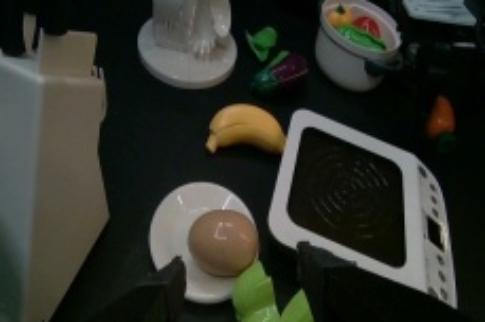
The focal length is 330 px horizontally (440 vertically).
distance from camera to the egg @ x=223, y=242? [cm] I'd say 25 cm.
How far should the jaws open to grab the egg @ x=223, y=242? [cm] 5 cm or so.
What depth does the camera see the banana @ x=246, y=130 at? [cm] Around 33 cm.
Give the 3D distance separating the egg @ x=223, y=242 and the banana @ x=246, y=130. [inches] 4 in
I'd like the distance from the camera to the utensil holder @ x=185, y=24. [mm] Somewhere near 375 mm.
